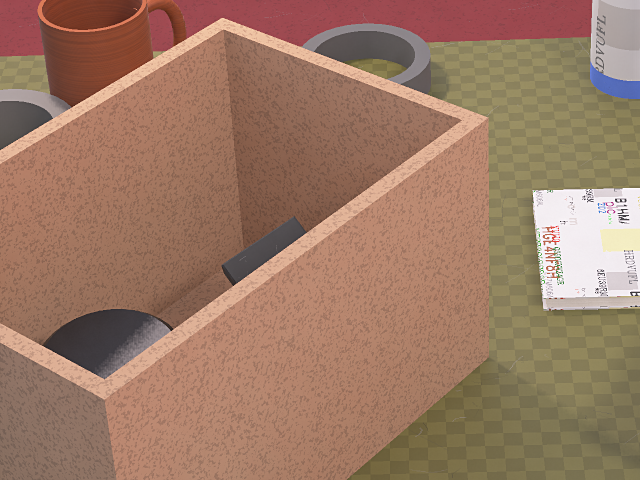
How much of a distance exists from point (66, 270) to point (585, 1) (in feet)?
6.25

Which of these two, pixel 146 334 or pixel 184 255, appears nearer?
pixel 146 334

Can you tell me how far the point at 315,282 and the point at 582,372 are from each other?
0.23 m

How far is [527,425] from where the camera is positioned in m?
1.12

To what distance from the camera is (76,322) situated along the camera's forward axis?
1.10m

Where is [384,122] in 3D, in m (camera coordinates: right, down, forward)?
(0.037, -0.068, 1.118)

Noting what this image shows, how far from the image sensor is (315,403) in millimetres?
1038

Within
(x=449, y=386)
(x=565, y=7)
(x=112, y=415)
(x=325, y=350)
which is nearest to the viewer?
(x=112, y=415)

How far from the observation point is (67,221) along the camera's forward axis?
1123mm

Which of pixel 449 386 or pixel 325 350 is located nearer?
pixel 325 350

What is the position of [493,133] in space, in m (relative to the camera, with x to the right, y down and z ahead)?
(0.123, -0.076, 1.378)

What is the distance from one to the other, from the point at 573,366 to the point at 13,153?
356 millimetres

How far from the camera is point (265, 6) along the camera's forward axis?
2.96m

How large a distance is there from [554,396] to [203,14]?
6.201 feet

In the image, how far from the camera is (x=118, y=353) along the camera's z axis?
42.55 inches

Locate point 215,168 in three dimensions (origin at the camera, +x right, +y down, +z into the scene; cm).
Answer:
(-6.5, -4.5, 121.5)

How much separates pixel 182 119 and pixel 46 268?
0.416 feet

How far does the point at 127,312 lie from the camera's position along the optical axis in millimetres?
1104

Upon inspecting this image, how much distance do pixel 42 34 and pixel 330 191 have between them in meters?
0.28

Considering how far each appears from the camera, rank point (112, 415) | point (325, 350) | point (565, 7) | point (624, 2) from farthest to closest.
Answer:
point (565, 7) > point (624, 2) > point (325, 350) > point (112, 415)

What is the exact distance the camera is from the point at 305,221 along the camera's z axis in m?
1.21

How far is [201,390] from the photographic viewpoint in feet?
3.12
